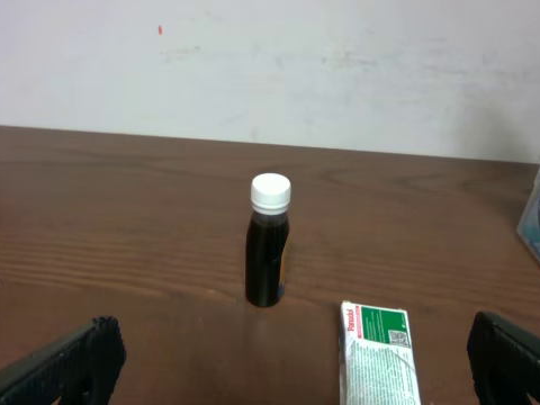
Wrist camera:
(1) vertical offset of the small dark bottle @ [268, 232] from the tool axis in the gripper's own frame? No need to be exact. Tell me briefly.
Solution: It's 3 inches down in the gripper's frame.
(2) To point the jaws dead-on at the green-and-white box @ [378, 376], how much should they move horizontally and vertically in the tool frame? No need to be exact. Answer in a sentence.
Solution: You point straight at the green-and-white box @ [378, 376] after moving 2 inches right and 5 inches down.
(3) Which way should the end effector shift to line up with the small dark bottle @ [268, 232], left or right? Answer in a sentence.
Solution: To center on the small dark bottle @ [268, 232], the arm must translate left.
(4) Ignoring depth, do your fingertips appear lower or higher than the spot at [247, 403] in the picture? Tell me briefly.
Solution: In the picture, the fingertips appear higher than the spot at [247, 403].
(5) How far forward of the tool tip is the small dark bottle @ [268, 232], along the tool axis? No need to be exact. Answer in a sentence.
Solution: Only counting the approach direction, the small dark bottle @ [268, 232] is forward of the fingertip plane by 7 inches.
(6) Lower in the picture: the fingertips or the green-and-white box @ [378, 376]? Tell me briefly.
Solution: In the picture, the green-and-white box @ [378, 376] appears lower than the fingertips.
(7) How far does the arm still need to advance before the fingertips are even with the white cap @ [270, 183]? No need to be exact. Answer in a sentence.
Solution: Ignoring sideways offset, the white cap @ [270, 183] is ahead of the fingertips along the approach axis by 7 inches.
